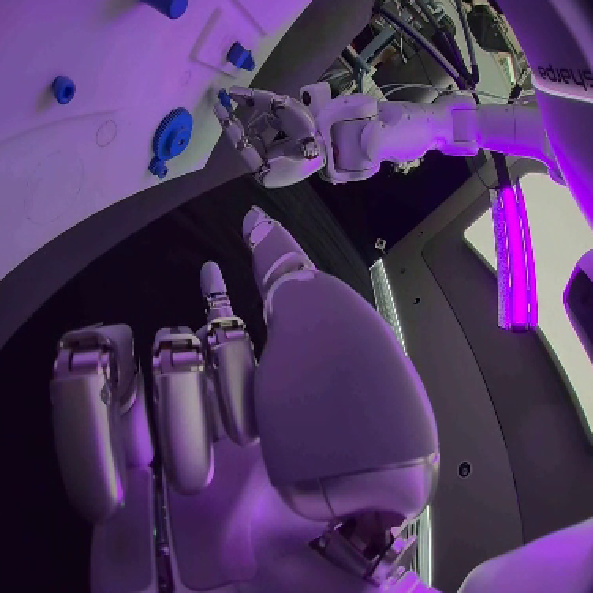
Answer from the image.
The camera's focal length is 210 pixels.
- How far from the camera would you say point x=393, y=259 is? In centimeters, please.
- Roughly 257 cm.
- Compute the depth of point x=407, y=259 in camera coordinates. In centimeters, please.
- Roughly 240 cm.
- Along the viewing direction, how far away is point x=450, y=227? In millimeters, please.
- Roughly 2167 mm.
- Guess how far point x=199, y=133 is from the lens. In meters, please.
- Roughly 0.28 m.
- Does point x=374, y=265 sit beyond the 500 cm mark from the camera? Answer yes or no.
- No.
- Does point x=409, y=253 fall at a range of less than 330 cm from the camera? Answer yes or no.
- Yes.
